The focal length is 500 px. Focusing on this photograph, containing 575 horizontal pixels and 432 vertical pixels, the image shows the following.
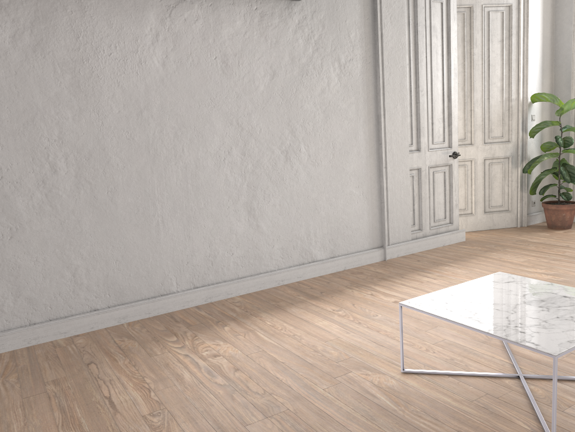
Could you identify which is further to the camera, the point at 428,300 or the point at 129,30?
the point at 129,30

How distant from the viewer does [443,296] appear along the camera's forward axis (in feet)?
8.79

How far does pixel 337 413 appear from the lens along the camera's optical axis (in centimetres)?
234

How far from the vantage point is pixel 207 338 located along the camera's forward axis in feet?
11.0

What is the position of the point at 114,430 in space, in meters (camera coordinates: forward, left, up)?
(2.32, 0.81, -0.98)

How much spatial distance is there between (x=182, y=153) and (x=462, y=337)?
241cm

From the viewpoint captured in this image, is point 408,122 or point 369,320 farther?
point 408,122

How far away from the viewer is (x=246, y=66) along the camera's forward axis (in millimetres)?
4096

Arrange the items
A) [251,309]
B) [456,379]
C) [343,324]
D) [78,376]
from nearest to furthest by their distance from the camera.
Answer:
1. [456,379]
2. [78,376]
3. [343,324]
4. [251,309]

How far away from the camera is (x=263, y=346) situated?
3.16 m

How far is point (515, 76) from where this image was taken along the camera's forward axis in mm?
5989

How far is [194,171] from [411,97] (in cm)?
250

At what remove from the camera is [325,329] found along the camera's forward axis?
3372mm

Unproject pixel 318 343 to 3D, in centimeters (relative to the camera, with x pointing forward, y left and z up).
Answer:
(314, -19, -78)

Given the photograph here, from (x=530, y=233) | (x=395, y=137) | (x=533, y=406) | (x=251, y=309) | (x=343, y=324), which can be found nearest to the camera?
(x=533, y=406)

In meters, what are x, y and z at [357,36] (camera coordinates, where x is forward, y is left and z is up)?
(4.66, -0.66, 1.72)

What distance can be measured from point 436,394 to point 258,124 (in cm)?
261

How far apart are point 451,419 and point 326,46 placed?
3360 millimetres

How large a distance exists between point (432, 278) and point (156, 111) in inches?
106

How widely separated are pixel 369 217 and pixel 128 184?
238 centimetres

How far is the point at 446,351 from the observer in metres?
2.91

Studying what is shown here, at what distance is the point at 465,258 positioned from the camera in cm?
496

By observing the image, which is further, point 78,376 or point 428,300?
point 78,376
